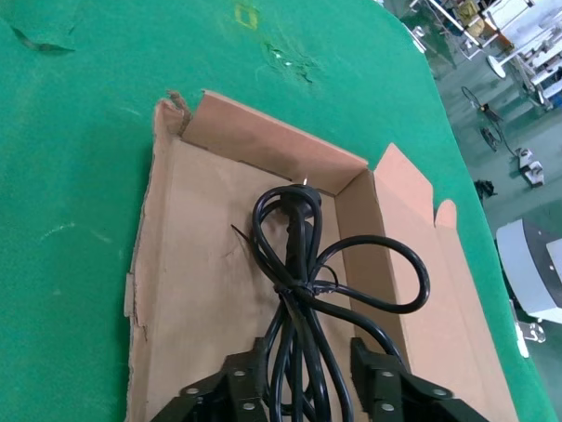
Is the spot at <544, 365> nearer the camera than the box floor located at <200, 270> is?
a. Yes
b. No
b. No
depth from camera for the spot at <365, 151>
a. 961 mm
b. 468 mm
b. 468 mm
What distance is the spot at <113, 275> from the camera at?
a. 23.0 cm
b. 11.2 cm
a. 23.0 cm
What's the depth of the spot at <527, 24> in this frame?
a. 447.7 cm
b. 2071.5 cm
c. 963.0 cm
a. 447.7 cm
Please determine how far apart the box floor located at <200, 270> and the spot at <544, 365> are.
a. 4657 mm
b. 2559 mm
b. 2559 mm
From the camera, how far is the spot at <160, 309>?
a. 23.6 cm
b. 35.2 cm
a. 23.6 cm
